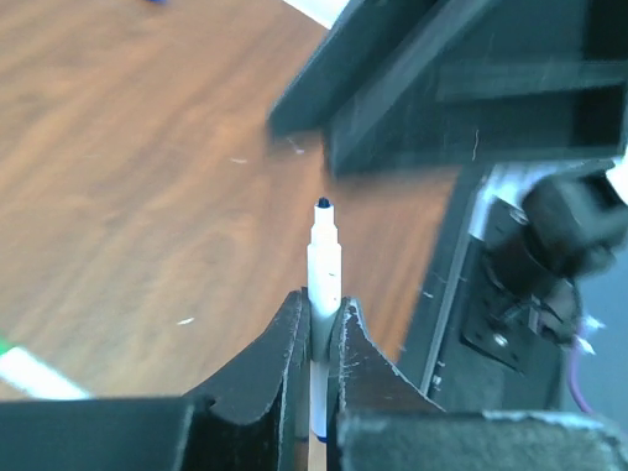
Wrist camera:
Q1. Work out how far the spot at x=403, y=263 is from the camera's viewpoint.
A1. 45.7 cm

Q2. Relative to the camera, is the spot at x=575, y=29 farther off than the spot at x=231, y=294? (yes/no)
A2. No

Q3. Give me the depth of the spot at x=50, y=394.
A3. 30.0 cm

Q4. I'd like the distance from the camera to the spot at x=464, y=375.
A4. 41.1 cm

